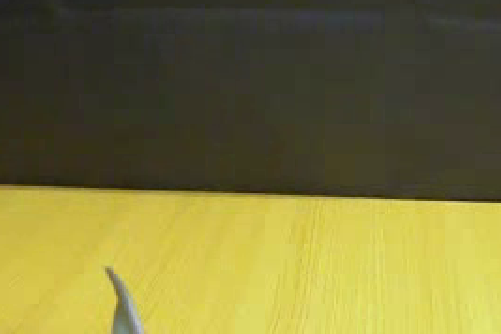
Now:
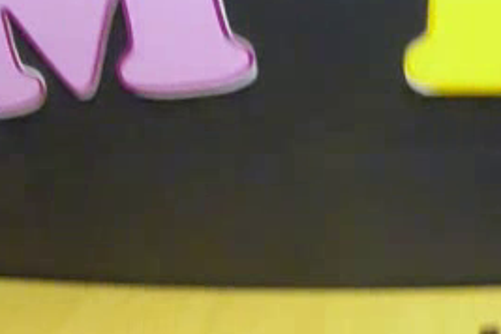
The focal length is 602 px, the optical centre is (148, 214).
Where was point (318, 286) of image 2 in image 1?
[431, 194]
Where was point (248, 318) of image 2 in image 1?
[353, 231]
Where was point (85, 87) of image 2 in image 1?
out of view
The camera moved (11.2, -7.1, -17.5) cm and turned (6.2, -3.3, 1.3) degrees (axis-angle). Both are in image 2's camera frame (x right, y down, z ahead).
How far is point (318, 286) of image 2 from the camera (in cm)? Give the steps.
Match in image 1: (431, 194)
Lens distortion: too large to triangulate
Depth by eye ~ 73.2 cm
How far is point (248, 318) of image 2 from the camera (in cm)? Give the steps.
Match in image 1: (353, 231)
Lens distortion: too large to triangulate
Depth by eye ~ 73.1 cm
